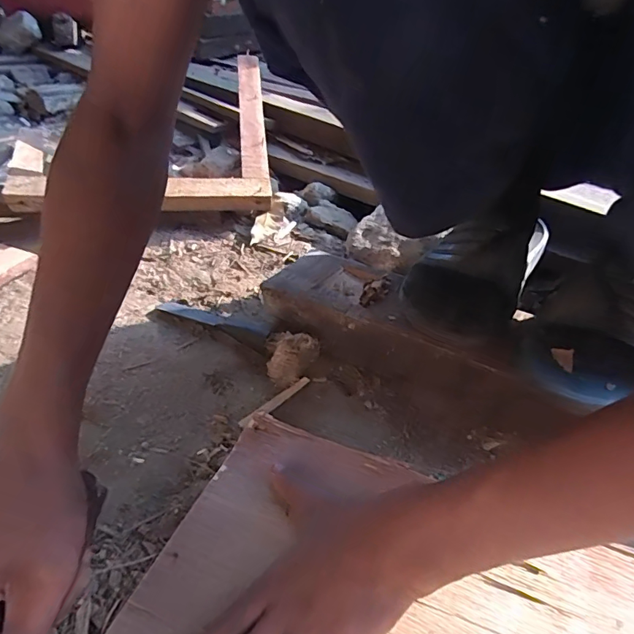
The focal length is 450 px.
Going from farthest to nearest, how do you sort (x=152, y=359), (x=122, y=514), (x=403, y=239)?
(x=403, y=239) > (x=152, y=359) > (x=122, y=514)

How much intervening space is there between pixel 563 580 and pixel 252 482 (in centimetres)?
22.6

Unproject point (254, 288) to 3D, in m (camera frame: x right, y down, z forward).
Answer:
(-0.080, -0.036, 0.574)

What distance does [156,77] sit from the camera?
0.296m

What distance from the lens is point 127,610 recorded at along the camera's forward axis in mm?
290

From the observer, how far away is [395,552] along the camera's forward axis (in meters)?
0.261

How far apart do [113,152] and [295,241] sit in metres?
0.382

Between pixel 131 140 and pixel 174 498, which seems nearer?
pixel 131 140

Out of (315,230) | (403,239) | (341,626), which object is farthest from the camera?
(315,230)

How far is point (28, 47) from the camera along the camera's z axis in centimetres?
145.3

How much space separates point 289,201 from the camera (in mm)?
711

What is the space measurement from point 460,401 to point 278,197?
1.456ft

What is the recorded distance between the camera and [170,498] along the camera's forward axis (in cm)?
36.0

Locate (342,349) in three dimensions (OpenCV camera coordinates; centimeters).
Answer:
(2.6, 3.3, 46.3)

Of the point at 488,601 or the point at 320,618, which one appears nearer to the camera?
the point at 320,618

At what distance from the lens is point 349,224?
2.328 feet

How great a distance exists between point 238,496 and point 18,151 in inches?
26.79

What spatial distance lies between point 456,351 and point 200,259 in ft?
1.236

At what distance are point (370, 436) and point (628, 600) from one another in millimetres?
204

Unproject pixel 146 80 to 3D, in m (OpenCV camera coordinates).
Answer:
(-0.111, -0.154, 0.293)

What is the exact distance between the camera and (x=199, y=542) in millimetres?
323

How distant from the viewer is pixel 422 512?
25.9 cm

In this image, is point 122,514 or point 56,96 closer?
point 122,514
